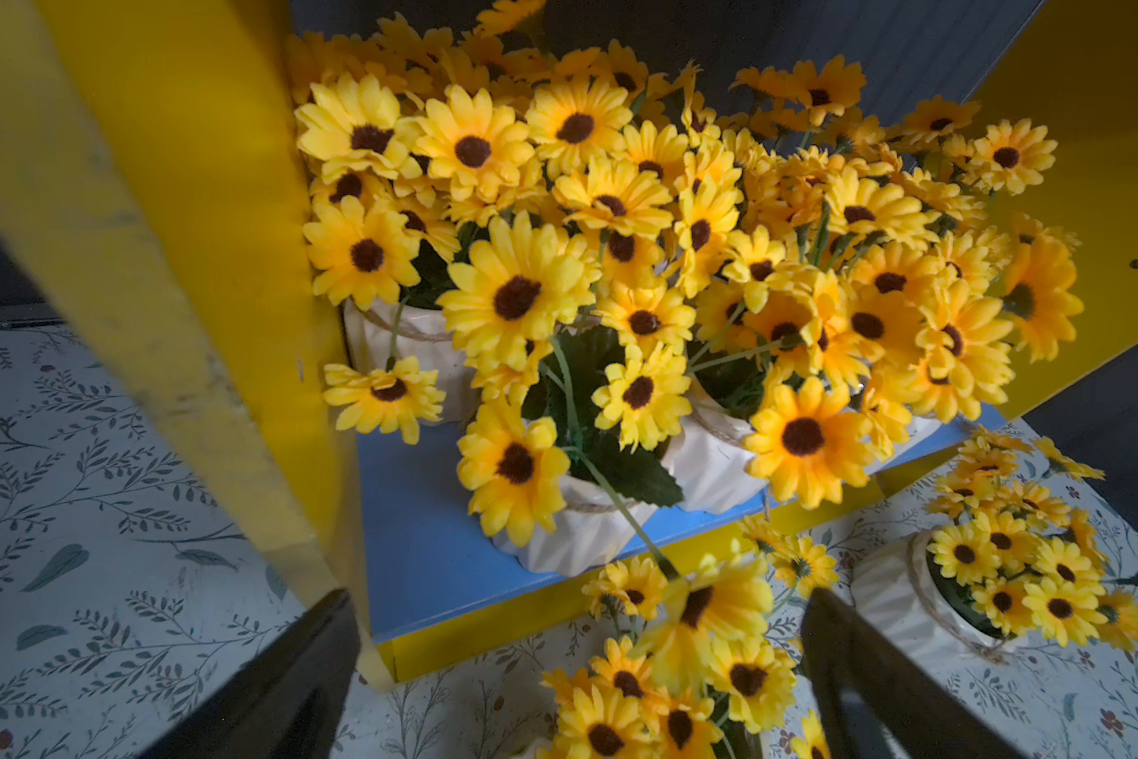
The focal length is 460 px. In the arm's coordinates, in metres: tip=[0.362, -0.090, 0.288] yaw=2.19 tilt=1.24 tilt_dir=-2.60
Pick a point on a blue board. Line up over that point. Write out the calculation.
Blue board: pixel (439, 574)
Going straight down, the gripper lands at: (486, 745)
Error right in the image ~ -0.039 m
Error up in the image ~ 0.047 m
Image right, in the arm's axes = (cos(yaw), sin(yaw)) = (cos(2.19), sin(2.19)) = (-0.580, 0.814)
Image up, in the arm's axes = (-sin(yaw), cos(yaw)) = (-0.814, -0.580)
Move = error right * image right + error up * image up = -0.039 * (-0.580, 0.814) + 0.047 * (-0.814, -0.580) = (-0.016, -0.059) m
Target = tip + move = (0.362, -0.090) + (-0.016, -0.059) = (0.346, -0.149) m
Length of the move = sqrt((-0.016)**2 + (-0.059)**2) = 0.061 m
Lined up before the move (within 0.02 m)? 0.061 >= 0.02, so no
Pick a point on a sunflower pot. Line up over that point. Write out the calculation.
Sunflower pot: pixel (899, 599)
Going straight down, the gripper lands at: (486, 745)
Error right in the image ~ 0.311 m
Error up in the image ~ 0.085 m
Image right, in the arm's axes = (cos(yaw), sin(yaw)) = (cos(2.19), sin(2.19)) = (-0.580, 0.814)
Image up, in the arm's axes = (-sin(yaw), cos(yaw)) = (-0.814, -0.580)
Move = error right * image right + error up * image up = 0.311 * (-0.580, 0.814) + 0.085 * (-0.814, -0.580) = (-0.250, 0.204) m
Target = tip + move = (0.362, -0.090) + (-0.250, 0.204) = (0.112, 0.114) m
Length of the move = sqrt((-0.250)**2 + 0.204**2) = 0.323 m
Lined up before the move (within 0.02 m)? 0.323 >= 0.02, so no
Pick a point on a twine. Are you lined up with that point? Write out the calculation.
Twine: pixel (990, 653)
Going straight down, the gripper lands at: (486, 745)
Error right in the image ~ 0.349 m
Error up in the image ~ 0.047 m
Image right, in the arm's axes = (cos(yaw), sin(yaw)) = (cos(2.19), sin(2.19)) = (-0.580, 0.814)
Image up, in the arm's axes = (-sin(yaw), cos(yaw)) = (-0.814, -0.580)
Move = error right * image right + error up * image up = 0.349 * (-0.580, 0.814) + 0.047 * (-0.814, -0.580) = (-0.241, 0.257) m
Target = tip + move = (0.362, -0.090) + (-0.241, 0.257) = (0.121, 0.167) m
Length of the move = sqrt((-0.241)**2 + 0.257**2) = 0.352 m
Lined up (within 0.02 m)? 0.352 >= 0.02, so no
